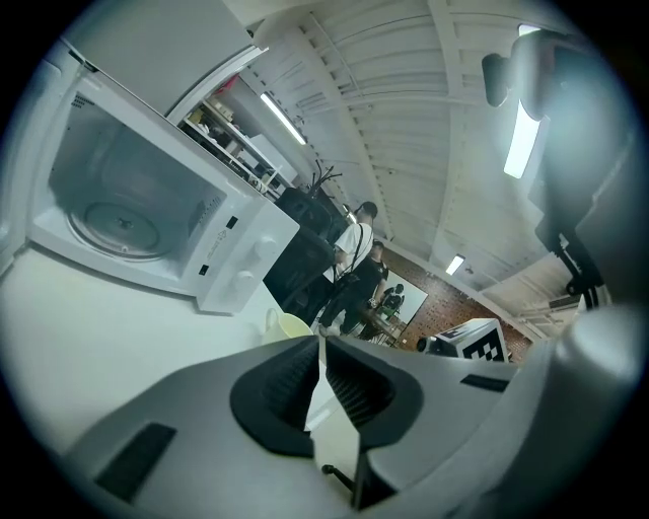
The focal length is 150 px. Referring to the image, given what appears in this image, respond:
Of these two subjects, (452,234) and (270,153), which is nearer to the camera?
(452,234)

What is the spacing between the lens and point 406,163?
2152 mm

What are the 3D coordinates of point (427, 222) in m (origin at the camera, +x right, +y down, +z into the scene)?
(2.412, -0.842, 3.151)

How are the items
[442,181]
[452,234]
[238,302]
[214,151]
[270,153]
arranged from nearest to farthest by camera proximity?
[238,302] → [442,181] → [214,151] → [452,234] → [270,153]

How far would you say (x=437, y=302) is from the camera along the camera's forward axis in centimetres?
386.0

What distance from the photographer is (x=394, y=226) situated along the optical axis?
444.8cm

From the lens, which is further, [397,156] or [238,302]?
[397,156]

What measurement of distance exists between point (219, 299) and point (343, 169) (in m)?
4.061

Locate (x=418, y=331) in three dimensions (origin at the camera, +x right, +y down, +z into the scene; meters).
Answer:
(2.719, 2.148, 3.786)

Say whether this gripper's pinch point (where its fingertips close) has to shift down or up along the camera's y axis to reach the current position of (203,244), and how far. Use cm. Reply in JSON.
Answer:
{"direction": "up", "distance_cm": 7.7}

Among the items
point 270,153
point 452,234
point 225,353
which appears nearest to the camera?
point 225,353

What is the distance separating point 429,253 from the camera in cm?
425.8

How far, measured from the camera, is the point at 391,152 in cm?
213.7

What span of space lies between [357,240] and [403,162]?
1995 millimetres

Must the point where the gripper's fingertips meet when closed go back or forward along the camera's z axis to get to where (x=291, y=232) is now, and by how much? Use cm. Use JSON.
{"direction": "forward", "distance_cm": 19.9}

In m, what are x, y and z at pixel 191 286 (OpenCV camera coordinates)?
(-0.257, 0.054, 0.237)

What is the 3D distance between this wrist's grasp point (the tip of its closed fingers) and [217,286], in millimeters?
251

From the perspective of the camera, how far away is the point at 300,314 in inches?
41.61

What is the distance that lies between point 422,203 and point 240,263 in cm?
347.8

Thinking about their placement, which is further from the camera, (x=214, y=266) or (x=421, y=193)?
(x=421, y=193)

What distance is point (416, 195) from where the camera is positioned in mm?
2663

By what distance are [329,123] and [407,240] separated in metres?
4.043

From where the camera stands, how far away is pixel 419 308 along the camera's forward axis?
372.4cm

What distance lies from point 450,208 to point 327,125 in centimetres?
277.7

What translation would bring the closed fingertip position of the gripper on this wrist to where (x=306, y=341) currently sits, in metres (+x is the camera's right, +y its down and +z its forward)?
(-0.020, 0.001, -0.017)

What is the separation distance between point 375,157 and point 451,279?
13.541 feet

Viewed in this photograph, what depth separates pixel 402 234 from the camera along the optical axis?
4.576 meters
